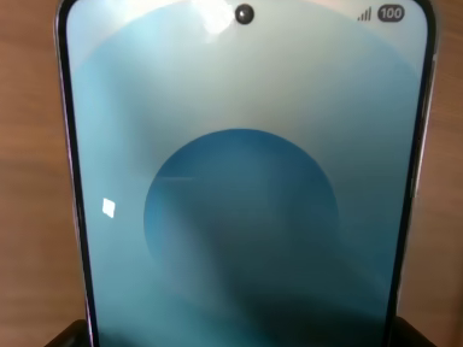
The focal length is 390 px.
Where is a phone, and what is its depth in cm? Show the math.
Pixel: (245, 89)
Edges: (75, 202), (411, 202)
Size in pixels = 411 - 75 = 336 px
Actual size ≈ 6.9 cm
Depth = focal length · actual size / size in pixels = 390 · 6.9 / 336 = 8.0 cm
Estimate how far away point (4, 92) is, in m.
0.170
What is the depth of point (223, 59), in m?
0.073
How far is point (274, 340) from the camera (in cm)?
8.9
